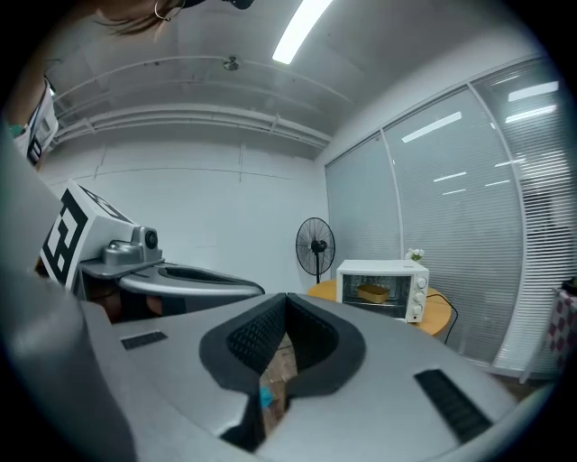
Guess how far the container at pixel (371, 291) is from the lens. [meters] Roughly is fine.
Answer: about 0.6 m
Guess how far point (175, 193) is from the lens. [meters] Roughly is fine.
Answer: about 1.5 m
Guess how far point (382, 229) is from the lens. [meters] Roughly is fine.
Answer: about 1.3 m
Guess how far point (366, 234) is from the lens. [meters] Roughly is fine.
Answer: about 1.5 m
Guess how far point (232, 149) is from the lens. [meters] Roughly is fine.
Answer: about 1.8 m
